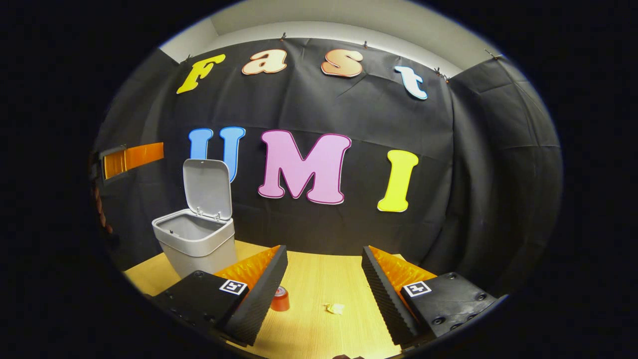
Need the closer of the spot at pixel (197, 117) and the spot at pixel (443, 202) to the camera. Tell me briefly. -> Pretty sure it's the spot at pixel (197, 117).
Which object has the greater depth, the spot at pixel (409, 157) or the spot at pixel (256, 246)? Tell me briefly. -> The spot at pixel (256, 246) is deeper.
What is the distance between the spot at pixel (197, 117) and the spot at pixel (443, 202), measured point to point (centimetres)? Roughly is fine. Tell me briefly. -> roughly 128 cm
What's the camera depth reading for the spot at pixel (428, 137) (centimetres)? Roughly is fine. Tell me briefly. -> 59 cm, roughly.
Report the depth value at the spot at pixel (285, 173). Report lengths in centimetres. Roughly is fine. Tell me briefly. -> Estimated at 59 cm.
